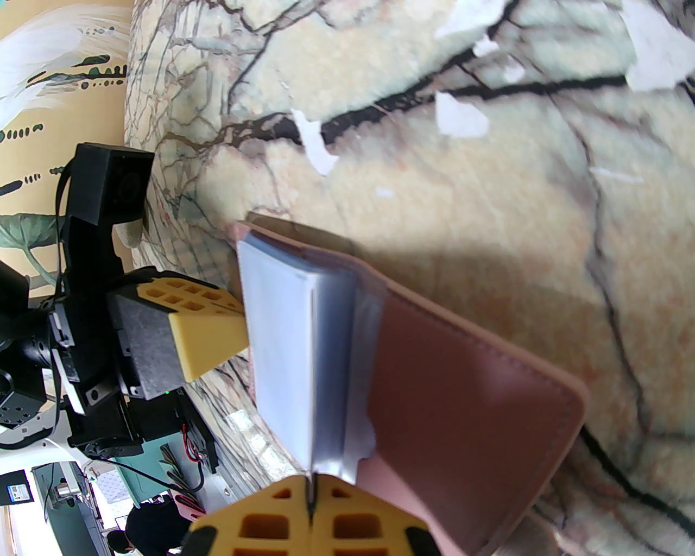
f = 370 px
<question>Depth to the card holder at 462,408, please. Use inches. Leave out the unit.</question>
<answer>3.0</answer>
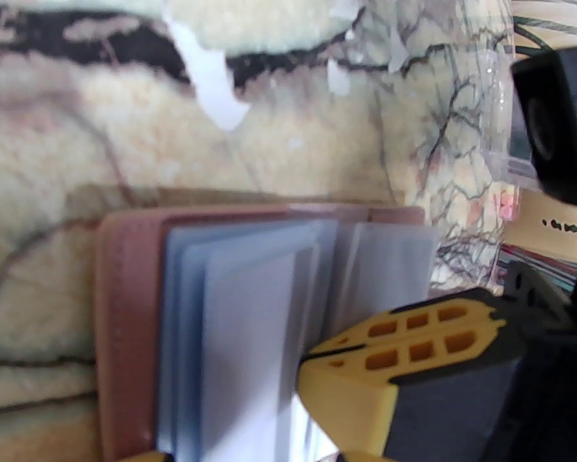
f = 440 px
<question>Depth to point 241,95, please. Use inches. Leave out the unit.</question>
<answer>4.0</answer>
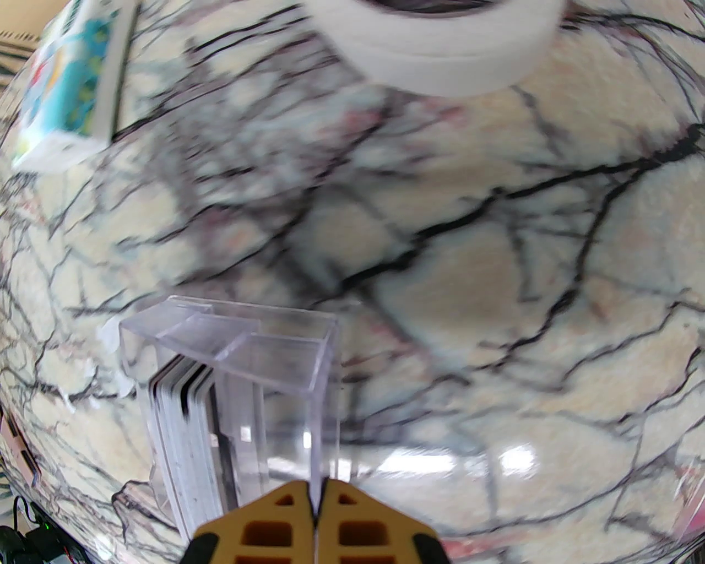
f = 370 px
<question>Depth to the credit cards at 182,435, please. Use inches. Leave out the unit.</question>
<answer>3.7</answer>
